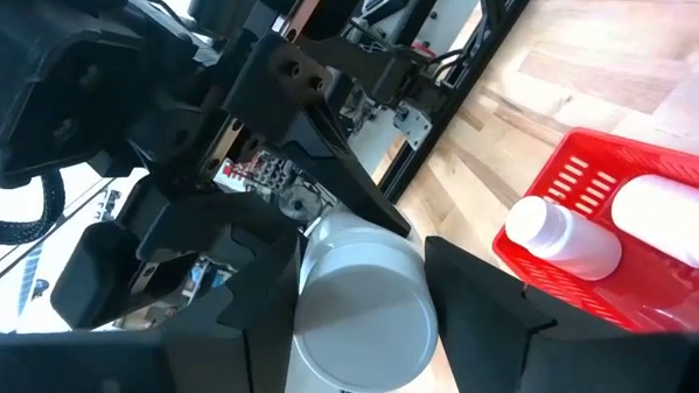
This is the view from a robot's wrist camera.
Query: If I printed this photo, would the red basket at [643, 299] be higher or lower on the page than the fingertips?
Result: lower
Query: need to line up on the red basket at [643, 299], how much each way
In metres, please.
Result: right: 0.198; down: 0.100
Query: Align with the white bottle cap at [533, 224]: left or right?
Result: right
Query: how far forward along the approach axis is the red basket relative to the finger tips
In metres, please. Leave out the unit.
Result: 0.112
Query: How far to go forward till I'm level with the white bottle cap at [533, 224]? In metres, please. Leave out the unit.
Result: 0.144
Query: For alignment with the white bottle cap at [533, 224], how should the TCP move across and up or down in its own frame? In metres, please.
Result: right: 0.134; down: 0.060
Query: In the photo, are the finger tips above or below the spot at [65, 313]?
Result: above
